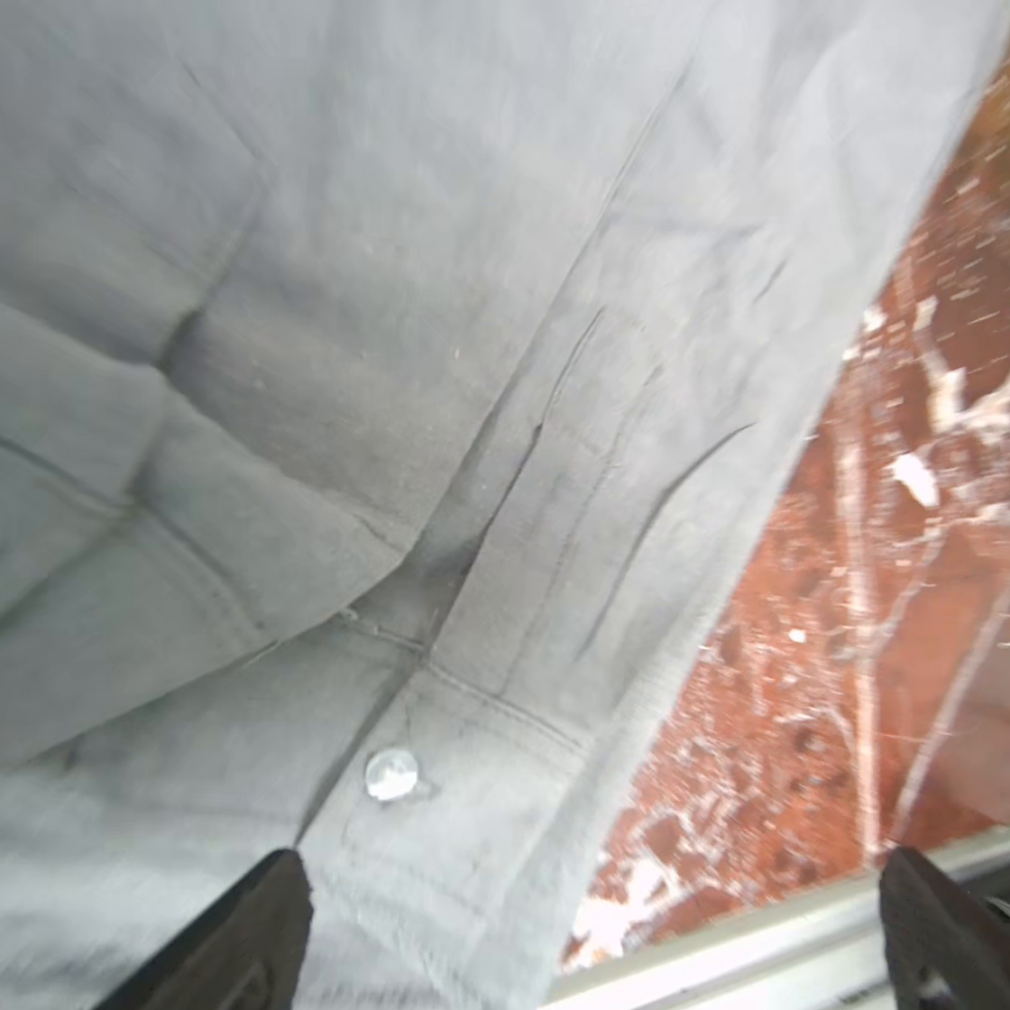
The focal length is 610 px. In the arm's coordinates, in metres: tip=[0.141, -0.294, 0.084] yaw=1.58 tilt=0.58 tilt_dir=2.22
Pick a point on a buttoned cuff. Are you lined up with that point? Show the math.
Buttoned cuff: at (462, 749)
Where the gripper would land: (448, 707)
Gap right in the image ≈ 0.003 m
Gap up in the image ≈ -0.012 m
Image right, in the arm's axes = (cos(yaw), sin(yaw)) = (cos(1.58), sin(1.58)) = (-0.009, 1.000)
Image up, in the arm's axes = (-sin(yaw), cos(yaw)) = (-1.000, -0.009)
Move = gap right × image right + gap up × image up = 0.003 × (-0.009, 1.000) + (-0.012) × (-1.000, -0.009) = (0.012, 0.003) m
Goal = tip + move = (0.141, -0.294) + (0.012, 0.003) = (0.153, -0.291) m
Length of the move = √(0.012² + 0.003²) = 0.012 m
Lined up (within 0.02 m)? 0.012 < 0.02, so yes
